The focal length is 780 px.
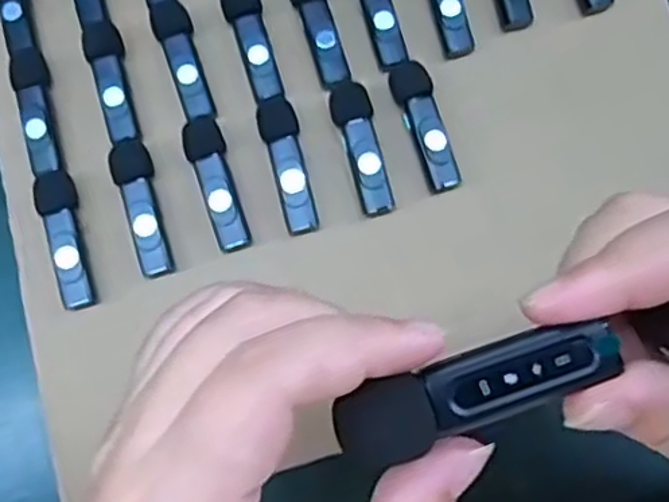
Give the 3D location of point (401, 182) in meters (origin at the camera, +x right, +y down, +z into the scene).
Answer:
(0.032, -0.033, 0.372)

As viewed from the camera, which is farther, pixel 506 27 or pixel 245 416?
pixel 506 27

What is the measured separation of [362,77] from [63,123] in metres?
0.149

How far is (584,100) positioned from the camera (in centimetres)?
37.8

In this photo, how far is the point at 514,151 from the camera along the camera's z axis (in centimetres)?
37.4

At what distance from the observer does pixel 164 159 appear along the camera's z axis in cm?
37.2

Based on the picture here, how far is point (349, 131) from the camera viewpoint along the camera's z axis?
373mm

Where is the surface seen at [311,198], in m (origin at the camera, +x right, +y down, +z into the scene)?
(-0.011, -0.025, 0.368)

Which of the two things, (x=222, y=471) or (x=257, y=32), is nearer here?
(x=222, y=471)

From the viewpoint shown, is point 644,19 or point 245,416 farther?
point 644,19

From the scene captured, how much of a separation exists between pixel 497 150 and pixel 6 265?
24.2cm

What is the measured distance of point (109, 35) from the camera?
38.0 centimetres

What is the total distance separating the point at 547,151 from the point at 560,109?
0.079ft

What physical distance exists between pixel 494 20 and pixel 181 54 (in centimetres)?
15.8

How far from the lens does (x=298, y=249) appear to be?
0.368m

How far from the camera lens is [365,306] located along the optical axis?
1.199 feet

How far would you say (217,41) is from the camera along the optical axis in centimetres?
38.0

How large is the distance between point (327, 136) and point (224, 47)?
7.0cm

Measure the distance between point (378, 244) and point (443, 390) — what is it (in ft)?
0.633

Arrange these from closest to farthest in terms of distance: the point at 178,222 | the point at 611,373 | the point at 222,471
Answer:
the point at 222,471 → the point at 611,373 → the point at 178,222

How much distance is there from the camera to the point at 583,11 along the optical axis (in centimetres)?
39.1

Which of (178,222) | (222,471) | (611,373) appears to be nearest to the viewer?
(222,471)

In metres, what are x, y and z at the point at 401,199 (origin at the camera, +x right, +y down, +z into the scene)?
(0.032, -0.025, 0.372)
